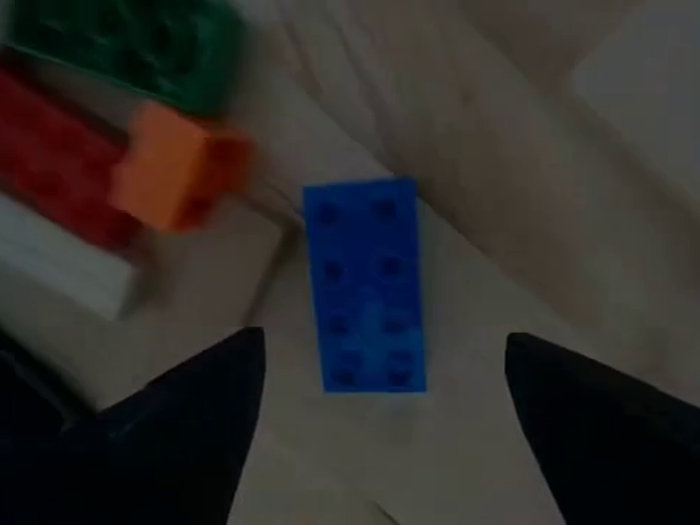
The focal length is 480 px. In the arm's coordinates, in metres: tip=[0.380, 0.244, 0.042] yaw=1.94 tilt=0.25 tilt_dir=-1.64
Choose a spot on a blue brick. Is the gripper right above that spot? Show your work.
Blue brick: pixel (365, 285)
Spot straight below the gripper: (407, 299)
Error right in the image ≈ -0.012 m
Error up in the image ≈ 0.004 m
Image right, in the arm's axes = (cos(yaw), sin(yaw)) = (cos(1.94), sin(1.94)) = (-0.361, 0.933)
Image up, in the arm's axes = (-sin(yaw), cos(yaw)) = (-0.933, -0.361)
Move = error right × image right + error up × image up = -0.012 × (-0.361, 0.933) + 0.004 × (-0.933, -0.361) = (0.001, -0.013) m
New position = tip + move = (0.380, 0.244) + (0.001, -0.013) = (0.381, 0.231) m
Length of the move = √(0.001² + (-0.013)²) = 0.013 m
Lined up (within 0.02 m)? 0.013 < 0.02, so yes
